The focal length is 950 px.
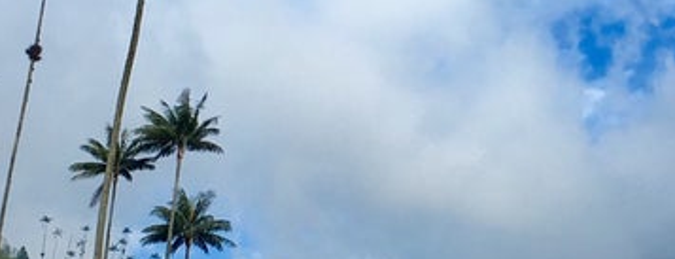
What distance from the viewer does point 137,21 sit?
35.9m

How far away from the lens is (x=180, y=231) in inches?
2449

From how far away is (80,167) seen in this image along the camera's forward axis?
164 feet

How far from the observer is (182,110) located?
5292 centimetres

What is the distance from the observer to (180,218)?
62.1m

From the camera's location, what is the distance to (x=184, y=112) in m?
52.8
